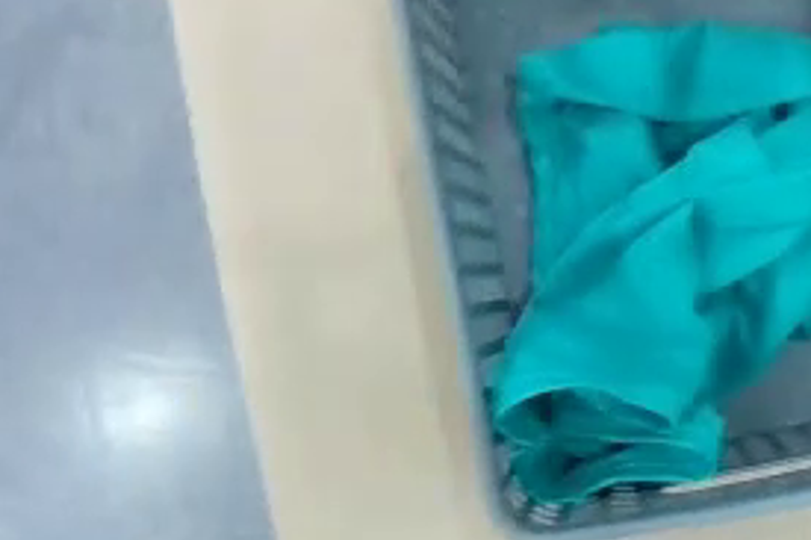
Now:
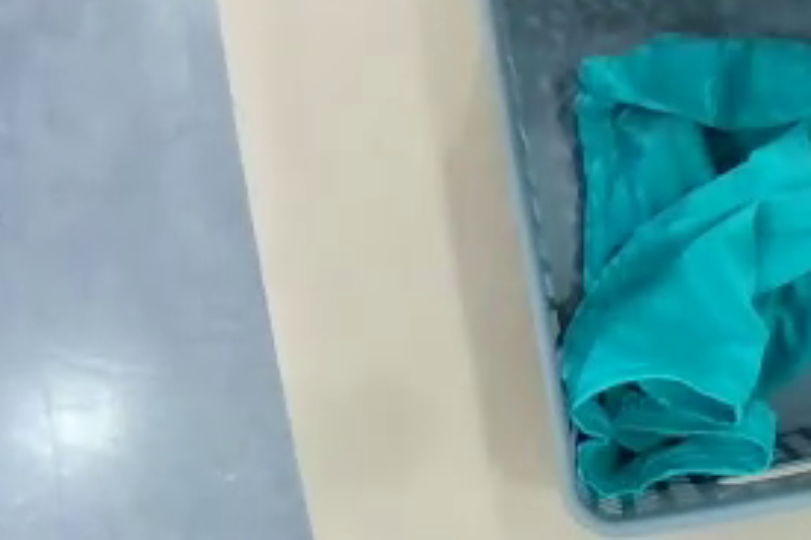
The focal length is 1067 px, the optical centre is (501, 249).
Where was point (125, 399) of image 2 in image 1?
[165, 396]
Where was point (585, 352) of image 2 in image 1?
[510, 359]
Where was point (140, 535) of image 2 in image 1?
[179, 527]
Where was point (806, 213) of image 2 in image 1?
[749, 209]
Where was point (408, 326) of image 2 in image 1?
[364, 328]
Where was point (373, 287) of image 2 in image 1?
[328, 290]
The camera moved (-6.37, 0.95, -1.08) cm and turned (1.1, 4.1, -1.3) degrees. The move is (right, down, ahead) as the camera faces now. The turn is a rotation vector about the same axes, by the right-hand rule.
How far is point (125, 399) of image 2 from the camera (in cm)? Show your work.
Match in image 1: (165, 396)
Lens distortion: too large to triangulate
Depth ≈ 144.5 cm
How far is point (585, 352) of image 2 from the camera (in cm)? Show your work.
Match in image 1: (510, 359)
Lens distortion: small
Without the rotation = (510, 359) rotated by (-1.1, -4.1, 1.3) degrees = (431, 379)
Parallax in x = 431 - 585 = -154 px
Pixels from centre = 431 - 501 = -70 px
Depth = (focal length × move right - pixels from centre × move ahead) / parallax = (1067 × (-6.37) - (-70) × (-1.08)) / (-154) = (-6796.79 - 75.6) / (-154) = -6872.39 / (-154) = 44.6 cm
